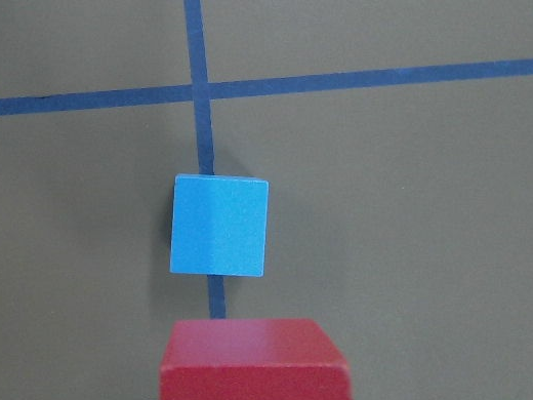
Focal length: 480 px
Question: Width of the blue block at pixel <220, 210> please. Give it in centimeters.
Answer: 4.6 cm

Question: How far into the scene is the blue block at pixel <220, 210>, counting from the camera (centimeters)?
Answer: 24.0 cm

